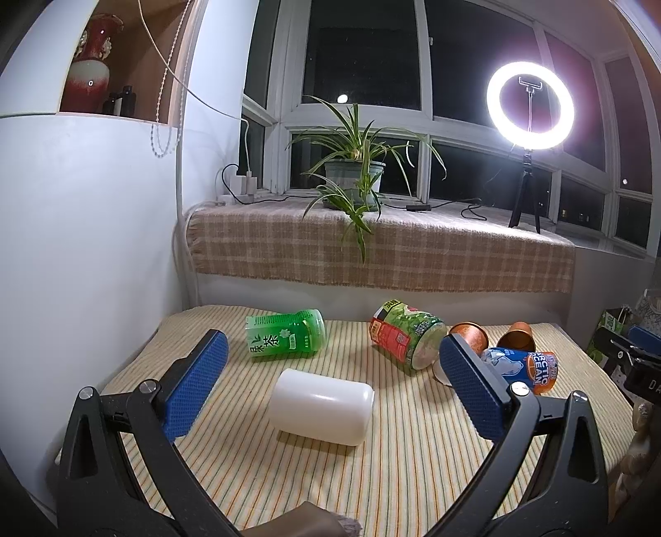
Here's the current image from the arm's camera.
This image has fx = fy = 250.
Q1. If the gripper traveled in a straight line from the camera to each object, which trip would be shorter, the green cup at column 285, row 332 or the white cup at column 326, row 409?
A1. The white cup.

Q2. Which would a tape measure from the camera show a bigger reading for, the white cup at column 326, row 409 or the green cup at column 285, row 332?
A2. The green cup.

